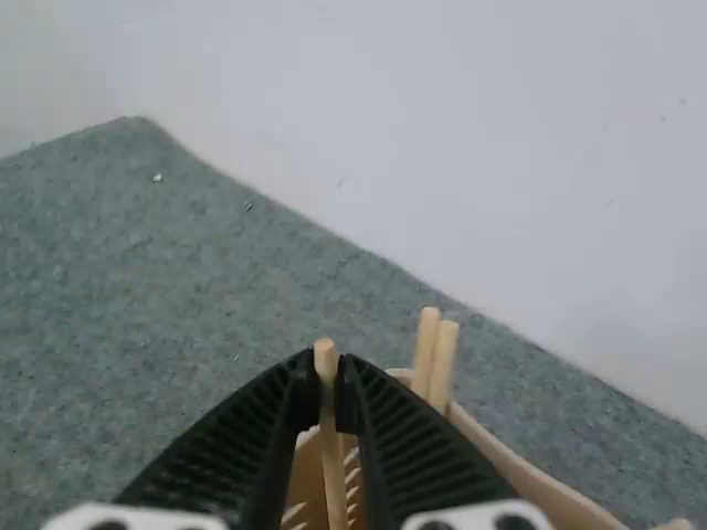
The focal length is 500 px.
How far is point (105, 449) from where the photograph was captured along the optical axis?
0.281 metres

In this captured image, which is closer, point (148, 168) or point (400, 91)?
point (400, 91)

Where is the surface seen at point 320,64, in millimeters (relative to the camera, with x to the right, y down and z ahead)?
(-34, -158, 392)

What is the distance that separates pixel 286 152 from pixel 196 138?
0.128 meters

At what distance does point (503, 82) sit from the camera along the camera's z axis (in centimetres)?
31.8

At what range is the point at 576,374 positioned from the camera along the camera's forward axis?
370mm

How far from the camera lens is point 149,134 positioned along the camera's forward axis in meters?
0.519

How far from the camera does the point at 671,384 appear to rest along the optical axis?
354mm

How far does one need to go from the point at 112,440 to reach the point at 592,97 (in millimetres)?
341

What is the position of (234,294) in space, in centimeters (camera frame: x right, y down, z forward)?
(-9.6, 2.1, 37.1)

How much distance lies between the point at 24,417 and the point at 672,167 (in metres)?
0.401

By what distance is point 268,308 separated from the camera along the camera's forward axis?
0.364 meters

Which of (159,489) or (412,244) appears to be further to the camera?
(412,244)

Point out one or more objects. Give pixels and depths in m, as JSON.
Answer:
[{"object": "white wall", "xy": [443, 134], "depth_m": 0.362}]

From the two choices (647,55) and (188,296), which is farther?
(188,296)

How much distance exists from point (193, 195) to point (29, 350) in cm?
18.8

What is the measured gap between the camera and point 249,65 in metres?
0.435

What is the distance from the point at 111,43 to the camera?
1.731ft
